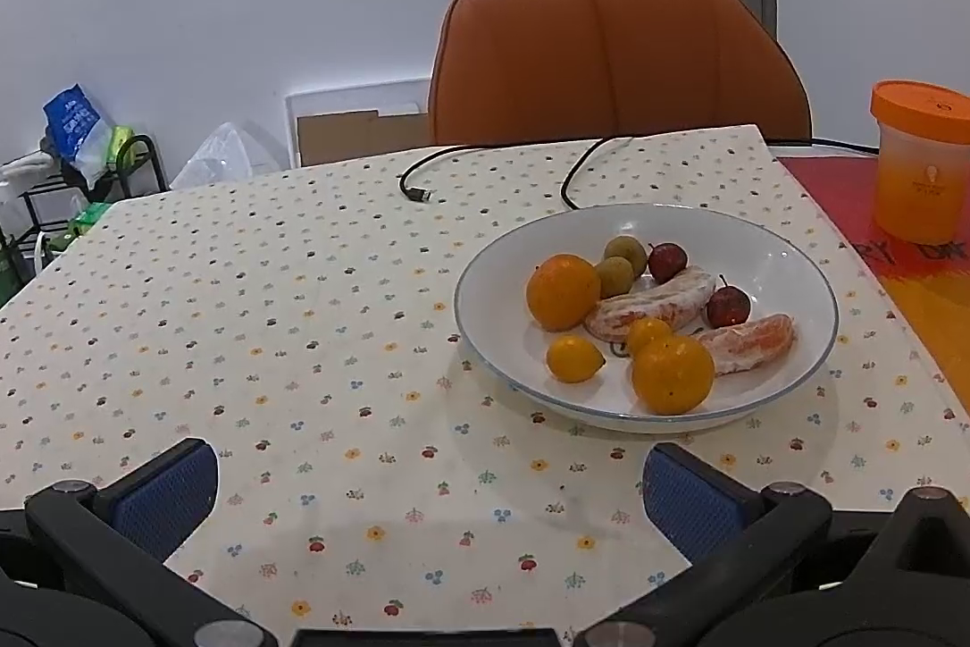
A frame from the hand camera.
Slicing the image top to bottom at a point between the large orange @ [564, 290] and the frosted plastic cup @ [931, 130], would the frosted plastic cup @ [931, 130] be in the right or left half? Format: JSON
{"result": "right"}
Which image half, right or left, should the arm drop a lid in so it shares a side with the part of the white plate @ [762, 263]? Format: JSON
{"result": "right"}
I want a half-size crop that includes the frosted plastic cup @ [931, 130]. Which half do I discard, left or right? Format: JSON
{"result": "left"}
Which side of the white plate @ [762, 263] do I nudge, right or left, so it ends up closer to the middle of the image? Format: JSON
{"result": "right"}
